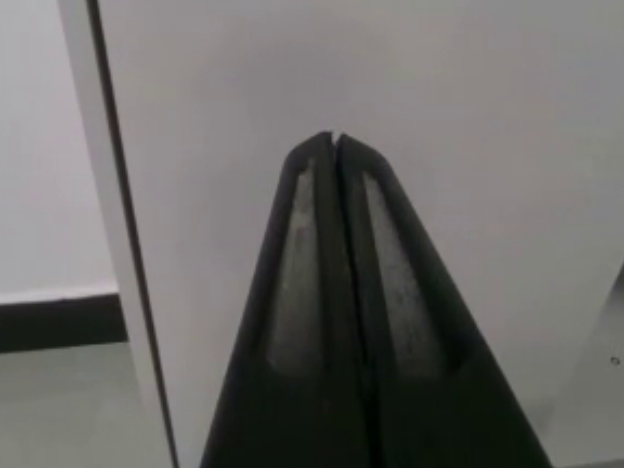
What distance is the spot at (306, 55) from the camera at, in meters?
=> 0.259 m
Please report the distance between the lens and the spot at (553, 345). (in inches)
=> 17.3 in
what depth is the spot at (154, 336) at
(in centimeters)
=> 35.2 cm
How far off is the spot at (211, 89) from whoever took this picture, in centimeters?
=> 26.0 cm
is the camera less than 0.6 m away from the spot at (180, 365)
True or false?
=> true
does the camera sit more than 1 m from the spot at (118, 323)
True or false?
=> false
